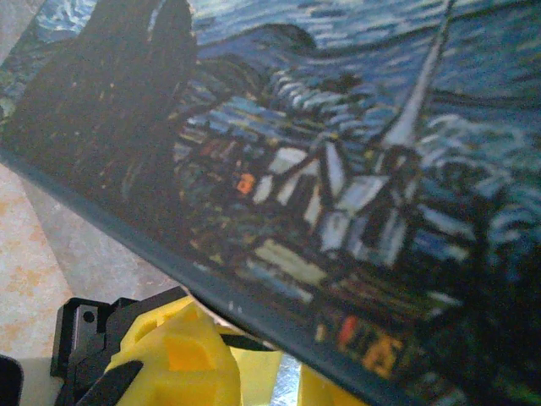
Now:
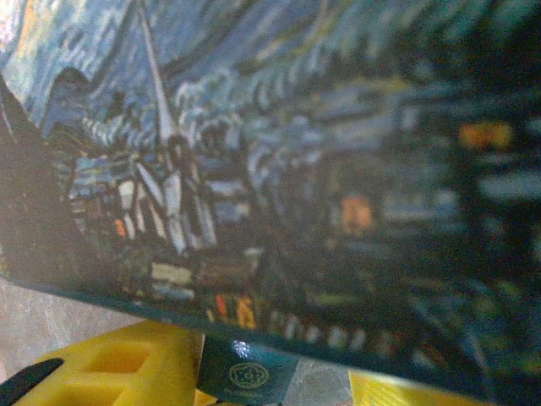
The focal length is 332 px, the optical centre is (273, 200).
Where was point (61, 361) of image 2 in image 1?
on the gripper
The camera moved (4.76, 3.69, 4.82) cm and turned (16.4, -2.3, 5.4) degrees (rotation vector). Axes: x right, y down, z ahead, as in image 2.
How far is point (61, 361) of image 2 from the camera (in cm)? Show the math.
Match in image 1: it moves with the camera, so can't triangulate
Estimated depth ≈ 6.3 cm
